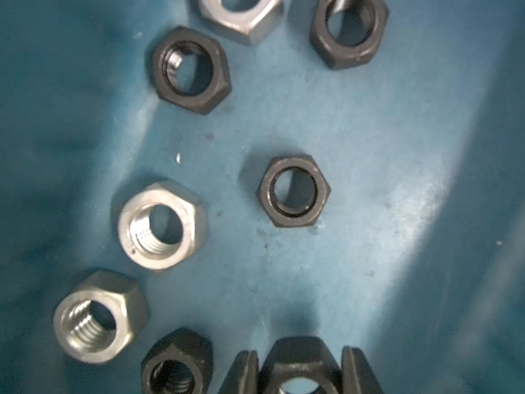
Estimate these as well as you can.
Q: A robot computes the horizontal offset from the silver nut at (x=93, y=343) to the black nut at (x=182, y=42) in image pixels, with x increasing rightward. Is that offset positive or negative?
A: positive
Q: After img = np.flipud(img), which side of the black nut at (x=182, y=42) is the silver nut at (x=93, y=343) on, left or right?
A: left
